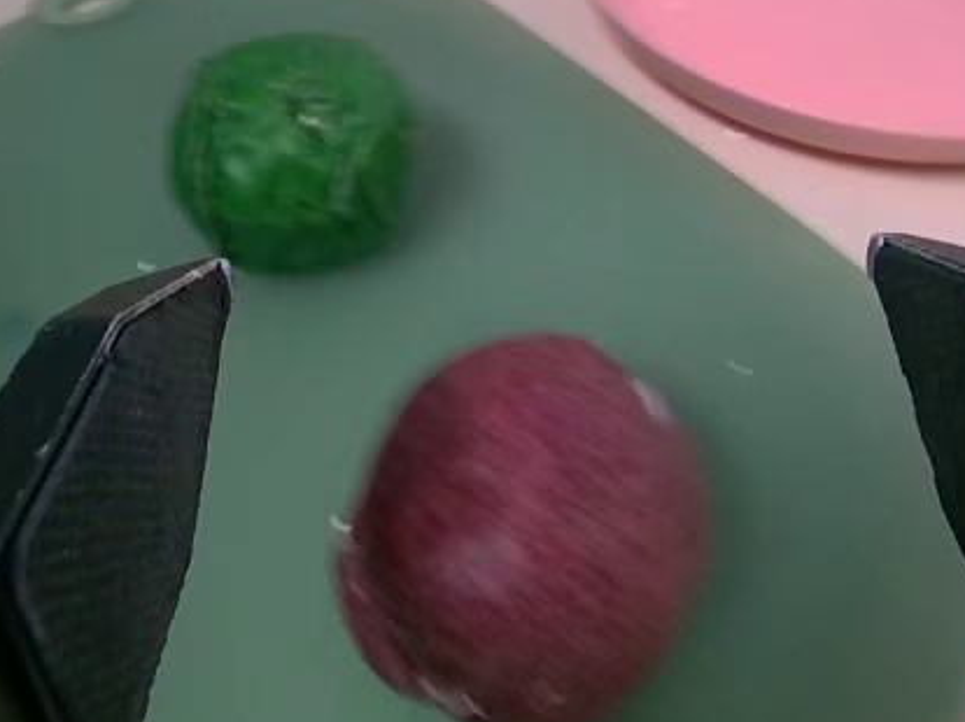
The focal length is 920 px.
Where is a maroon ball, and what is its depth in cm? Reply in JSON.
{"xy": [530, 532], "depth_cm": 12.7}
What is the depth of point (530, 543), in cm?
12.7
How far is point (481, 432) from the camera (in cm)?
13.6
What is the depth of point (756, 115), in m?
0.25
